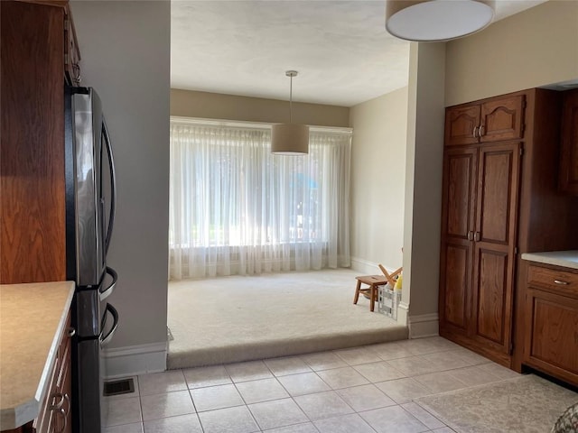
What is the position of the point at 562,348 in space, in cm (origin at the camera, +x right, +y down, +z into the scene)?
(176, 85, 274)

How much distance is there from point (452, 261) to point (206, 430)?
2.42 meters

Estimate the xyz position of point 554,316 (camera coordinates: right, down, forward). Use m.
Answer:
(1.74, 0.66, 2.80)

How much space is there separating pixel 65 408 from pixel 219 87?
4544mm

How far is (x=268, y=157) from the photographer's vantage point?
6086mm

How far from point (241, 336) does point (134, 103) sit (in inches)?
75.7

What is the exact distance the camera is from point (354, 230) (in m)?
6.55

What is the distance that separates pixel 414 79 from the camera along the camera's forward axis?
3633mm

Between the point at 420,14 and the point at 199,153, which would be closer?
the point at 420,14

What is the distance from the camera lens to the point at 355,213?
6516mm

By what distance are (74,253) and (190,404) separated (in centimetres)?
125

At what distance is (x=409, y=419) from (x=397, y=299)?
156 centimetres

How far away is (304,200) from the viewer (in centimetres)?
634

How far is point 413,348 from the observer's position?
3514 millimetres

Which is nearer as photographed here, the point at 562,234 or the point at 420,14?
the point at 420,14

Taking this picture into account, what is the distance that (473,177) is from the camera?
3422mm

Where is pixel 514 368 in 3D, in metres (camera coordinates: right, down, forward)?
(1.64, 1.11, 3.10)

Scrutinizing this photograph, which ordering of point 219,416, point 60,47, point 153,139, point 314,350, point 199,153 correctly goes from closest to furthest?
point 60,47
point 219,416
point 153,139
point 314,350
point 199,153

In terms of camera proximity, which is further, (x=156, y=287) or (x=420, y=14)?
(x=156, y=287)

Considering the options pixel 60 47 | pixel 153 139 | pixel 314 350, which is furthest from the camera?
pixel 314 350

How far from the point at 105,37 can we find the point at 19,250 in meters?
1.63

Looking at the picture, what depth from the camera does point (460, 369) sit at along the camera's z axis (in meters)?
3.12

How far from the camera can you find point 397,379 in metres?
2.96
